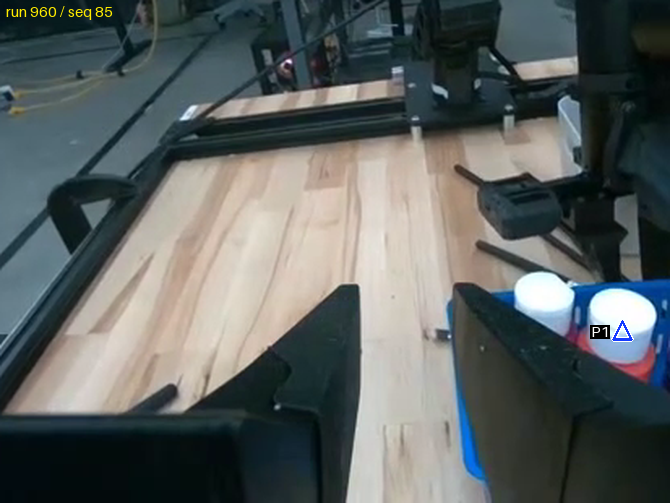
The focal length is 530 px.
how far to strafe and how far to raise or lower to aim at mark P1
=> 10.0 centimeters right, then 6.8 centimeters down
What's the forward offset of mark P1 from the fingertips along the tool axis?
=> roughly 9.9 centimeters
